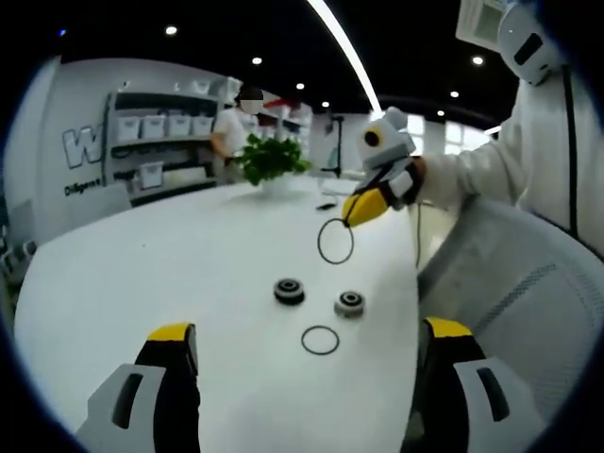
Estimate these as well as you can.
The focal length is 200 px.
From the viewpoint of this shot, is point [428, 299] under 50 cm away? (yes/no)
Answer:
Yes
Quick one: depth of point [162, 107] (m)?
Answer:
Approx. 1.673 m
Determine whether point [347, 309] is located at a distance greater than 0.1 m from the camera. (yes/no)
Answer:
Yes
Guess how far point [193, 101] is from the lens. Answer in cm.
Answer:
Approx. 179.9 cm
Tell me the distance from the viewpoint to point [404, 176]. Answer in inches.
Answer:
Approx. 8.1 in
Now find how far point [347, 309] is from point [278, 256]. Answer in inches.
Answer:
Approx. 7.9 in
